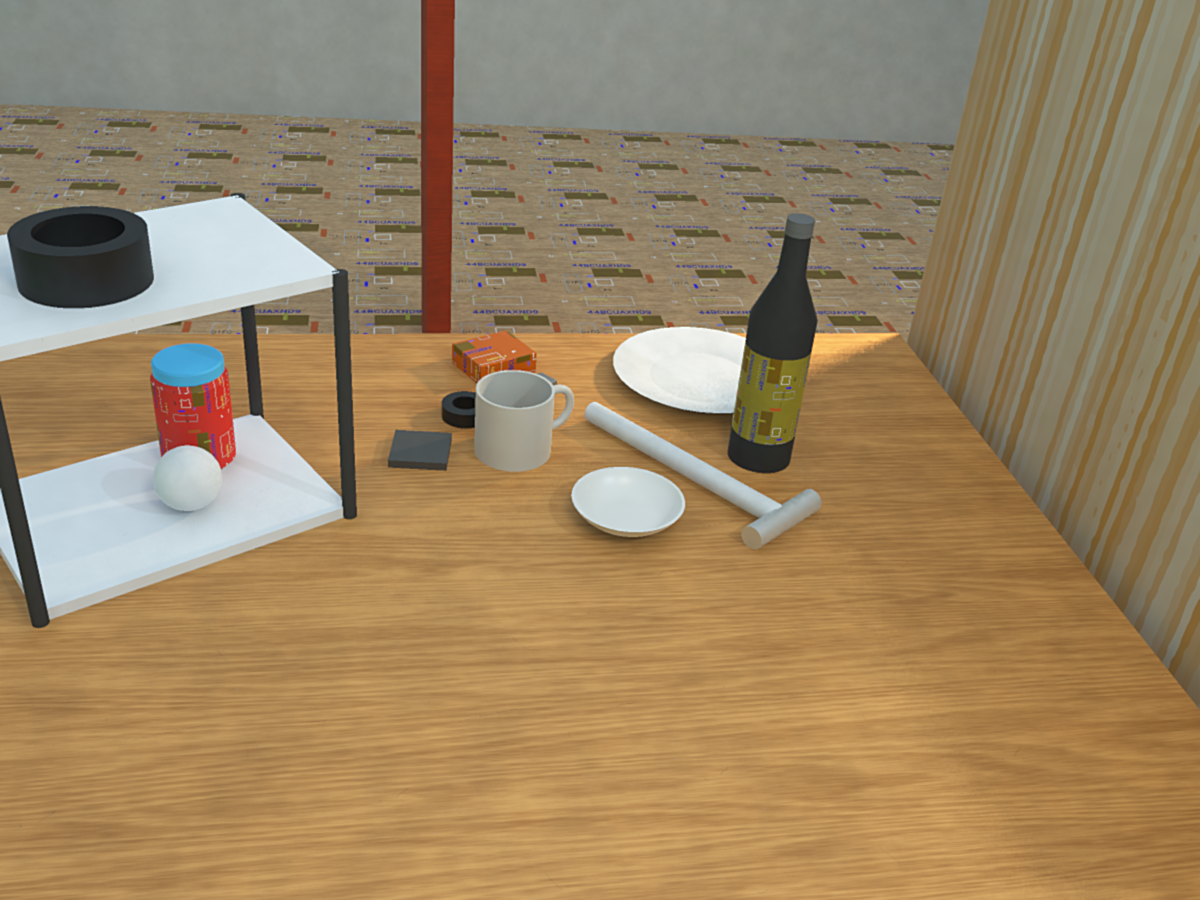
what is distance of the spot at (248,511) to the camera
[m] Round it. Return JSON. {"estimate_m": 1.2}
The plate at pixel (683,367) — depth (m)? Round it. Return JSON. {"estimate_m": 1.6}
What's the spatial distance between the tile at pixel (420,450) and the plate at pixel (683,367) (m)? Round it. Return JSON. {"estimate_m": 0.4}
